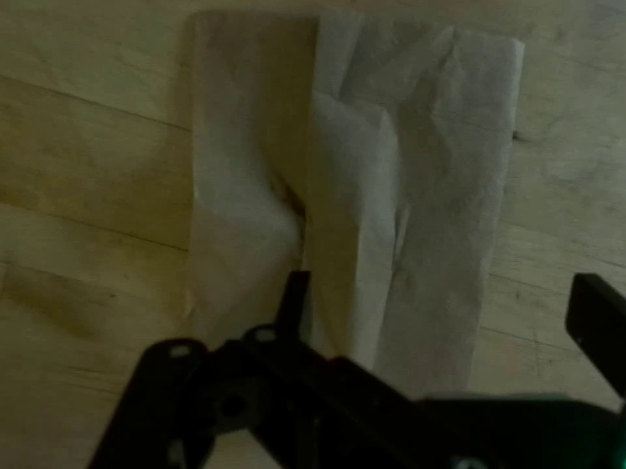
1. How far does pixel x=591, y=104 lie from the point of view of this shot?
I'd say 0.190 m.
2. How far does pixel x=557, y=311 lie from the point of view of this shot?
I'd say 0.201 m.
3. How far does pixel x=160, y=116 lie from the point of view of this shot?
I'd say 0.192 m.
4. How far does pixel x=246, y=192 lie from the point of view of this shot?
I'd say 0.195 m.
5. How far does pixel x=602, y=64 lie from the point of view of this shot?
I'd say 0.188 m.
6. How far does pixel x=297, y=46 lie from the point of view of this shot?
I'd say 0.188 m.
